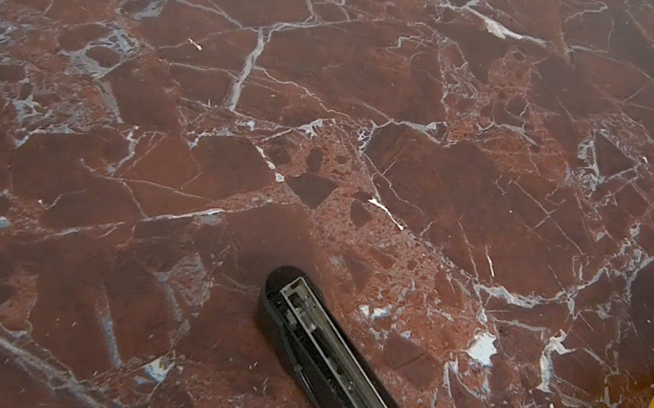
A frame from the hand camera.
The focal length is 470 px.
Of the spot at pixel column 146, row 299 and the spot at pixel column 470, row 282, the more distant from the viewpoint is the spot at pixel column 470, row 282.
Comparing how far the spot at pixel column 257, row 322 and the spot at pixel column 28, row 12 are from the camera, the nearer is the spot at pixel column 257, row 322.
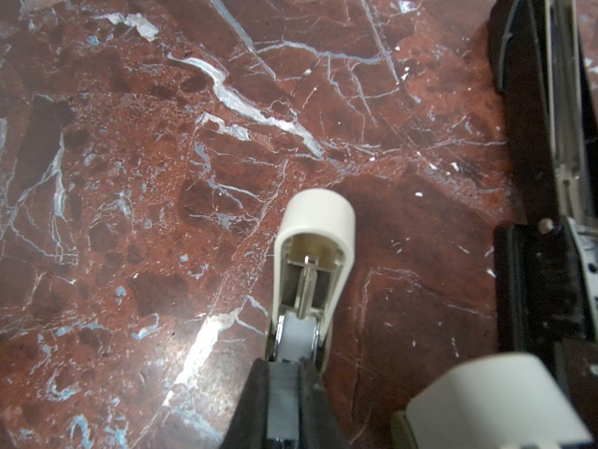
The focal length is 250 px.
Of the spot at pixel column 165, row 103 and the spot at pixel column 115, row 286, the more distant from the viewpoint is the spot at pixel column 165, row 103.
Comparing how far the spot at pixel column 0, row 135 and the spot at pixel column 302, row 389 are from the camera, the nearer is the spot at pixel column 302, row 389.
